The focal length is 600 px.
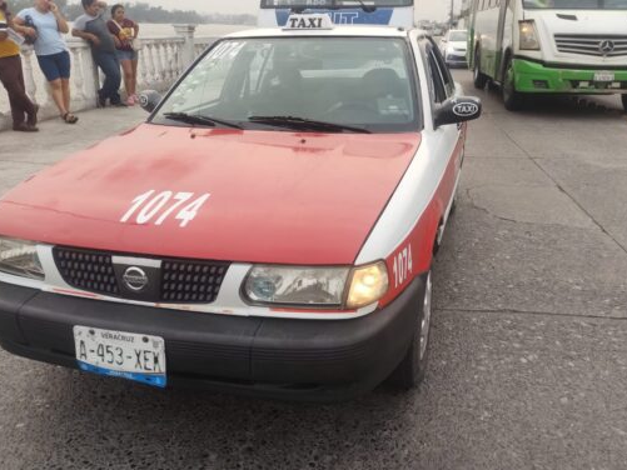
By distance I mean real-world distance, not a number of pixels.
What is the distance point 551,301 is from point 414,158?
1.38m

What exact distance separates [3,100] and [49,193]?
8961 millimetres

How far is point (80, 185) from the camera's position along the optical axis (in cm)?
240

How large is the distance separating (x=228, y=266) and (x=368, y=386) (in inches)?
24.6

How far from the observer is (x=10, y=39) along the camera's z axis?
22.9ft

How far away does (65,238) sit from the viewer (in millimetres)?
2081

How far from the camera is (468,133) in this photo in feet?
30.2

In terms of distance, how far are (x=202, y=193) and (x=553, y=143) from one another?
7201 millimetres

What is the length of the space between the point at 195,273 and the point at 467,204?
385 centimetres

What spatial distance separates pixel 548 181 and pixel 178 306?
516 cm

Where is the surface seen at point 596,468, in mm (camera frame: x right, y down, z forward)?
(988, 816, 2124)

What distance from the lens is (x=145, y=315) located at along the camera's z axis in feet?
6.56

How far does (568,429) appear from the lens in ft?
7.65

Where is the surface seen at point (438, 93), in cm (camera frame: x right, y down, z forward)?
(79, -89, 381)

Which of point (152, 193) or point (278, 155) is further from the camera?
point (278, 155)

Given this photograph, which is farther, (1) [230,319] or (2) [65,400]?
(2) [65,400]

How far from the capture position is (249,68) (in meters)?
3.66

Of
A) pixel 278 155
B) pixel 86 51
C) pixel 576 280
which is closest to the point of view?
pixel 278 155

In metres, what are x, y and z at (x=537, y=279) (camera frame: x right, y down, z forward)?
(1.39, 0.28, 3.76)

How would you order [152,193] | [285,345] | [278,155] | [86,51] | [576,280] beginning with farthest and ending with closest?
[86,51], [576,280], [278,155], [152,193], [285,345]

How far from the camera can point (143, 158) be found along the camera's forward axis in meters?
2.69

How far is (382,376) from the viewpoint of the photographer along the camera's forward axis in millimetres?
2077

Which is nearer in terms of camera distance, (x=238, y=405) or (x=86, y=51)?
(x=238, y=405)
